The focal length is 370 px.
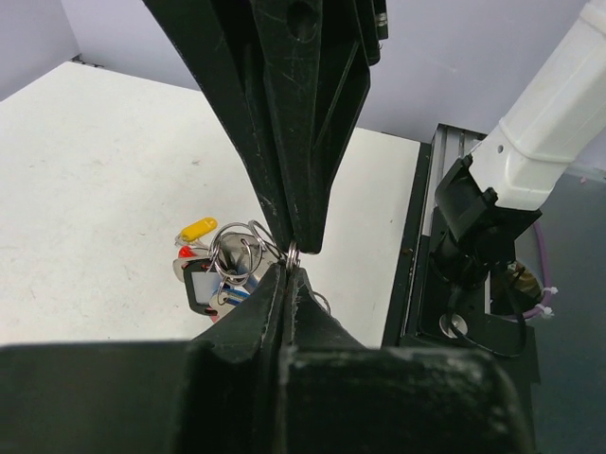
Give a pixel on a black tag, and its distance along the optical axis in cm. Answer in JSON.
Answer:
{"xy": [200, 285], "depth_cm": 16.9}

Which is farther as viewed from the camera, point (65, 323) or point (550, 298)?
point (550, 298)

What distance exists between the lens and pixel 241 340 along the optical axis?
0.253 feet

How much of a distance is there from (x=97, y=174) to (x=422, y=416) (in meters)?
0.591

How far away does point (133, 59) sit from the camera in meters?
0.734

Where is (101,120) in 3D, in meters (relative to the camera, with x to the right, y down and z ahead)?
(-0.330, -0.183, 0.611)

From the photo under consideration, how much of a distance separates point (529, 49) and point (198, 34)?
1.909ft

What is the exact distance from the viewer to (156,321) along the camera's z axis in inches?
15.47

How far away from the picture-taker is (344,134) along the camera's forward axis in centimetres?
15.2

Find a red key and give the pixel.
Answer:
(186, 253)

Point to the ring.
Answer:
[293,253]

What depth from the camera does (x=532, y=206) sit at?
322 millimetres

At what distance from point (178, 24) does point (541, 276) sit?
1.657 feet

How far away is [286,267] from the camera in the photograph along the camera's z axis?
13.8cm

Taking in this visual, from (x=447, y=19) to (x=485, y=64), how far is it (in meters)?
0.090

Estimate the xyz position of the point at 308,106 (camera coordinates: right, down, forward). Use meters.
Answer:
(0.002, -0.037, 0.109)

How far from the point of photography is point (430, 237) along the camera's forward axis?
482 millimetres

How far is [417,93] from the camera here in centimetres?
61.5

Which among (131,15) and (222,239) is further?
(131,15)

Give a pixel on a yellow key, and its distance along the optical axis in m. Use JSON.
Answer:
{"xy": [196, 228], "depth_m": 0.470}

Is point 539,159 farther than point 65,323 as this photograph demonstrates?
No
